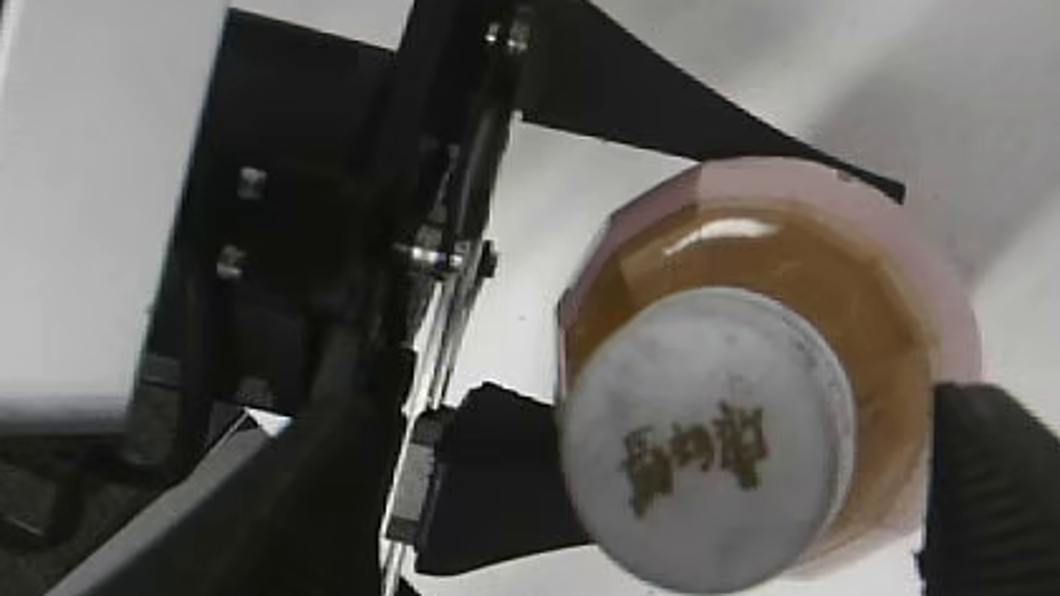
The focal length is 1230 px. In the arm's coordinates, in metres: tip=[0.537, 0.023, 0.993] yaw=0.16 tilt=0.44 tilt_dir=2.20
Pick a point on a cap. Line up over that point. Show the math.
Cap: at (707, 443)
Going straight down, the gripper lands at: (671, 463)
Gap right in the picture ≈ 0.004 m
Gap up in the picture ≈ 0.002 m
Picture right, in the arm's axes = (cos(yaw), sin(yaw)) = (cos(0.16), sin(0.16)) = (0.987, 0.159)
Picture up, in the arm's axes = (-sin(yaw), cos(yaw)) = (-0.159, 0.987)
Move = gap right × picture right + gap up × picture up = 0.004 × (0.987, 0.159) + 0.002 × (-0.159, 0.987) = (0.004, 0.003) m
Target = tip + move = (0.537, 0.023) + (0.004, 0.003) = (0.541, 0.026) m
Length of the move = √(0.004² + 0.003²) = 0.005 m
Already lined up (within 0.02 m)? 0.005 < 0.02, so yes
